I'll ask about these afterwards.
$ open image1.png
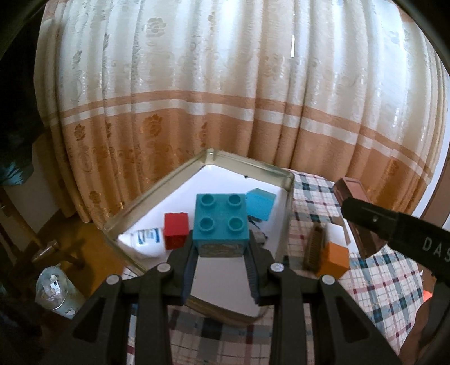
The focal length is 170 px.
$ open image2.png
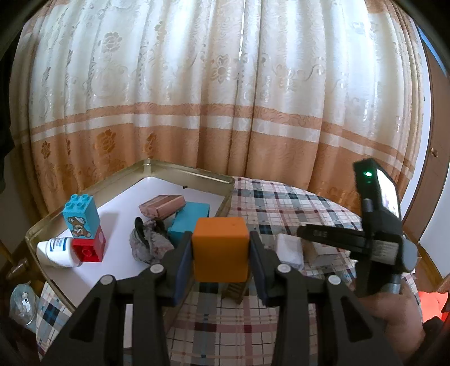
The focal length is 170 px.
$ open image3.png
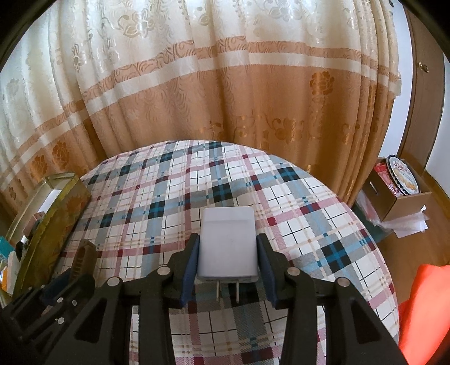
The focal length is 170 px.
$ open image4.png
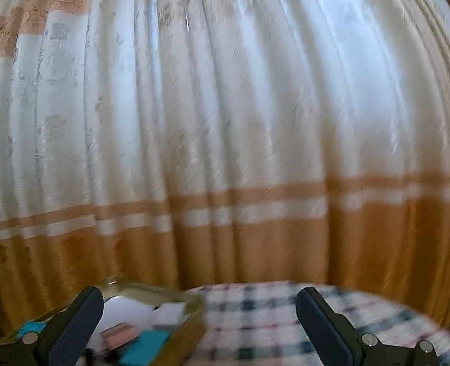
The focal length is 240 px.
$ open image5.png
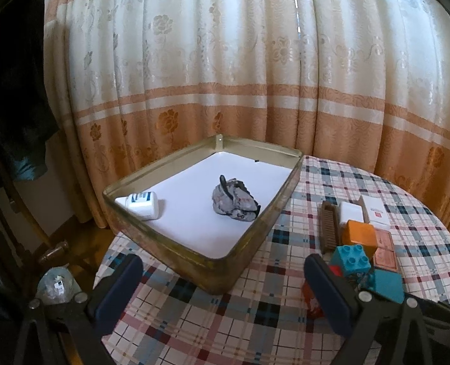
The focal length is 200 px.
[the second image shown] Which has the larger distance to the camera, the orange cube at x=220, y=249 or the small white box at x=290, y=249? the small white box
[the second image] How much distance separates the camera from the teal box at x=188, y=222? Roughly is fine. 20 cm
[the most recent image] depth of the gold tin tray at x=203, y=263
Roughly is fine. 14 cm
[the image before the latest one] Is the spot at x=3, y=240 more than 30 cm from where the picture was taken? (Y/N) Y
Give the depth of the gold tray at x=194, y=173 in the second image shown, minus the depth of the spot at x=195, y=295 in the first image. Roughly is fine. 15 cm
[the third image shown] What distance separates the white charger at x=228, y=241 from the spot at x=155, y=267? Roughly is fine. 8 cm
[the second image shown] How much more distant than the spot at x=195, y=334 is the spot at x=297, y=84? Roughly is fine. 23 cm
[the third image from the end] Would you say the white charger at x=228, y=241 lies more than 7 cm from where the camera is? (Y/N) Y
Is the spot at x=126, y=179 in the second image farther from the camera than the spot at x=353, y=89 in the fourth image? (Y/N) N
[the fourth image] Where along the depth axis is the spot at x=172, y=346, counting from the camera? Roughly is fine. 21 cm
